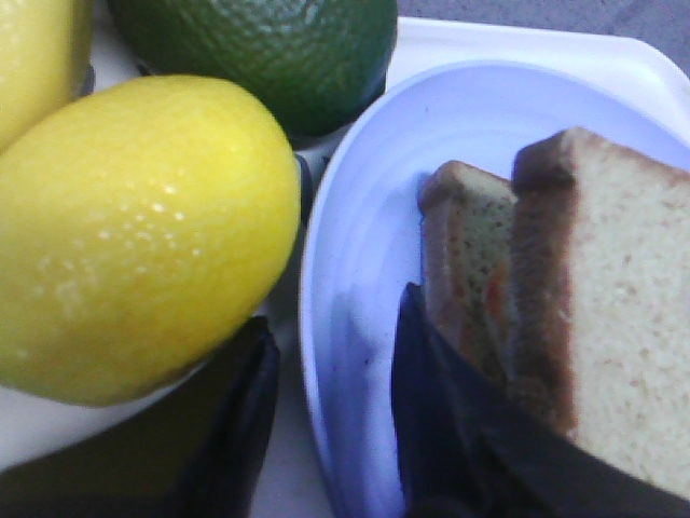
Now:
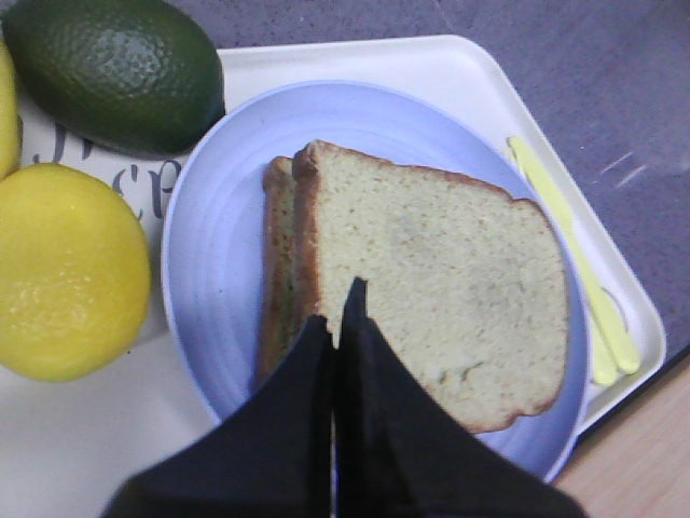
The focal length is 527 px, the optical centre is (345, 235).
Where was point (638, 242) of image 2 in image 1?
out of view
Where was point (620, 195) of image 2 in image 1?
out of view
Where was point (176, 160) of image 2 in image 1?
[307, 154]
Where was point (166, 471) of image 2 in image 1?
on the gripper
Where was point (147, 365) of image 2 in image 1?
hidden
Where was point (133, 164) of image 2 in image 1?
hidden
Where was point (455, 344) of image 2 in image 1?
out of view
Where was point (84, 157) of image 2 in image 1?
hidden
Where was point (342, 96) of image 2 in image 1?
[527, 95]
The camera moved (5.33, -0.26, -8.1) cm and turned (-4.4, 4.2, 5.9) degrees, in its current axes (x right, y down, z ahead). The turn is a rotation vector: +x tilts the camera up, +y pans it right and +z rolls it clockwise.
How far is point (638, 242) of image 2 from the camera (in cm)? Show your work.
Same point in image 1: out of view, so can't triangulate
Estimated depth ≈ 41.0 cm
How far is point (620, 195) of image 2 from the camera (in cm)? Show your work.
Same point in image 1: out of view, so can't triangulate
Estimated depth ≈ 42.9 cm
